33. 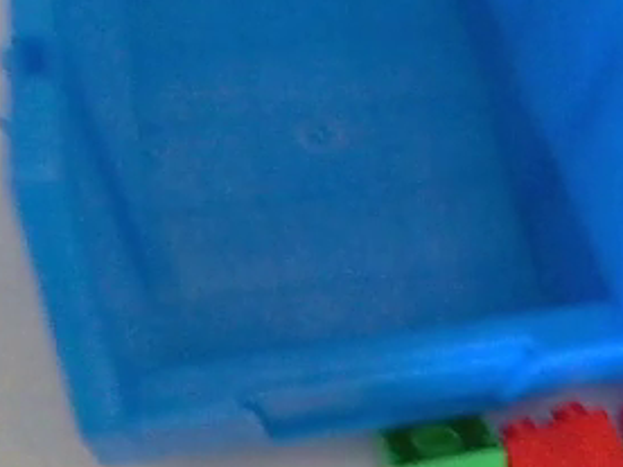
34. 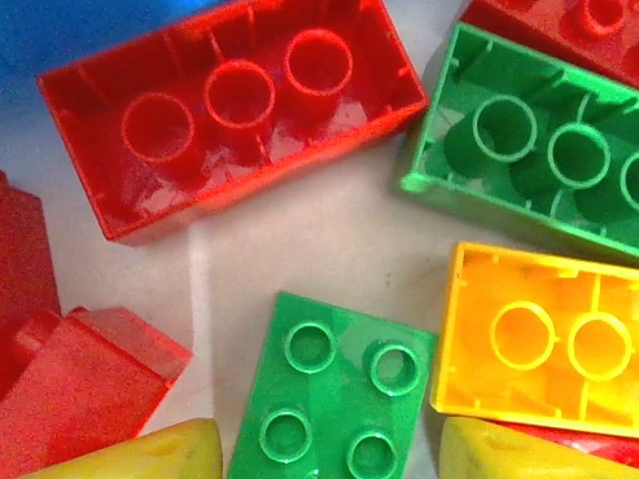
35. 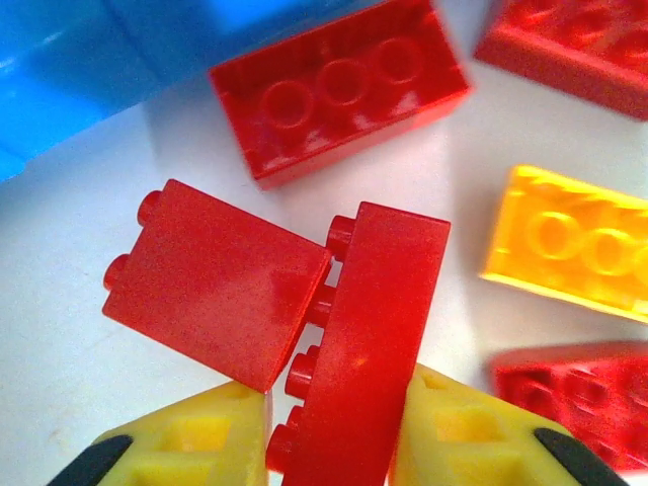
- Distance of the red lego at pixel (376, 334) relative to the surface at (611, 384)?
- 7.4 centimeters
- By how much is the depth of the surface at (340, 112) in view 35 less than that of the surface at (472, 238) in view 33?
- 19.7 centimeters
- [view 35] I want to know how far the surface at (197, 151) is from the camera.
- 12.3 centimeters
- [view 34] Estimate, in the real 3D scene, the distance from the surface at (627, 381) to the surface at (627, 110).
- 5.4 centimeters
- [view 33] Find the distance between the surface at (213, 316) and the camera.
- 28.6 centimeters
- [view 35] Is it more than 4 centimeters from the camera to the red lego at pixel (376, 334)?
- yes
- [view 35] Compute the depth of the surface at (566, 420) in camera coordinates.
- 10.4 centimeters
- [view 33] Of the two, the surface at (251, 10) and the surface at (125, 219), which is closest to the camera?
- the surface at (125, 219)
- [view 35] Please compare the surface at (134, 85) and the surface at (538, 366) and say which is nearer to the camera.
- the surface at (134, 85)
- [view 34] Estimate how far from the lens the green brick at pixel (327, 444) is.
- 8.9 centimeters
